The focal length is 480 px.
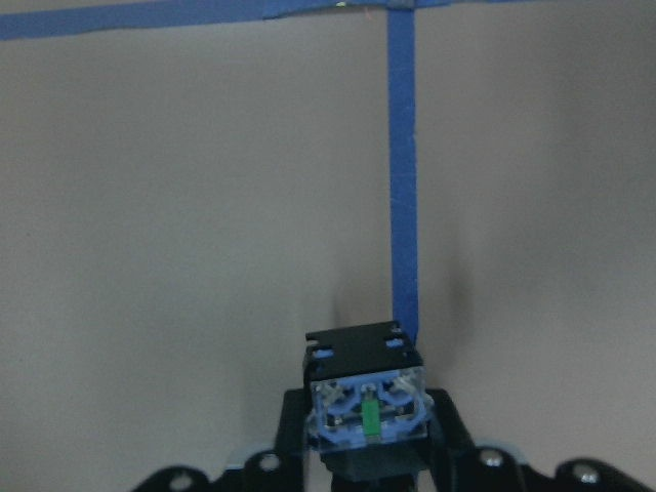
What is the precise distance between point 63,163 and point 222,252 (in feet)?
0.239

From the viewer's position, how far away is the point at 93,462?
199mm

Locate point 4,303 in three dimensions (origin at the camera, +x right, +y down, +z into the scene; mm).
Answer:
(-134, 23, 195)

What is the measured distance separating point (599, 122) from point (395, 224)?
82 mm

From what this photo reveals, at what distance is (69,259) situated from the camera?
19.1cm

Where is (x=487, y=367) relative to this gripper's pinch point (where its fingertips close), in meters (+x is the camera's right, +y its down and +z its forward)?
(0.048, -0.012, 0.022)

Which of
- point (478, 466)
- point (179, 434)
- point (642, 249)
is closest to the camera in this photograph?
point (478, 466)

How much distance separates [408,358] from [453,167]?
2.97 inches

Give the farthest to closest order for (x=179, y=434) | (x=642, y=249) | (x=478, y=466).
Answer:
(x=179, y=434)
(x=642, y=249)
(x=478, y=466)

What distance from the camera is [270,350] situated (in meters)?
0.188

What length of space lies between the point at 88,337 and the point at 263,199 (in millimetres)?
92

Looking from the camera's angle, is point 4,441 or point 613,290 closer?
point 613,290

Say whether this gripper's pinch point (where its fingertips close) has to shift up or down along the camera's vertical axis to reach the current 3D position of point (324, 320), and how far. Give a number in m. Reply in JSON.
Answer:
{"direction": "up", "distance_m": 0.029}

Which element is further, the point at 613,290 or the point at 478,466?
the point at 613,290

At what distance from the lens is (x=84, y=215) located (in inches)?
7.44

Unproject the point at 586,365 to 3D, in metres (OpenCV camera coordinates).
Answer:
(0.097, 0.045, 0.180)

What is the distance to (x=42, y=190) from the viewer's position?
0.189 meters

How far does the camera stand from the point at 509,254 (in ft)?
0.584

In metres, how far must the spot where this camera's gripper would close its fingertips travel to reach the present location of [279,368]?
0.044

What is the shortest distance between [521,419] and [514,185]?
9.0 cm

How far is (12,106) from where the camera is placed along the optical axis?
187 mm

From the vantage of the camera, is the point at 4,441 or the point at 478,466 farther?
the point at 4,441

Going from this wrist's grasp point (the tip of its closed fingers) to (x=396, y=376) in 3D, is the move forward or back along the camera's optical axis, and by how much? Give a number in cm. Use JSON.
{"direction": "back", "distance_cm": 2.5}

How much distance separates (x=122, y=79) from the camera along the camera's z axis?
0.183 m

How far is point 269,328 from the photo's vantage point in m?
0.188

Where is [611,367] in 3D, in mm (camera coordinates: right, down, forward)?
(106, 45, 179)

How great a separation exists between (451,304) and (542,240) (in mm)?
41
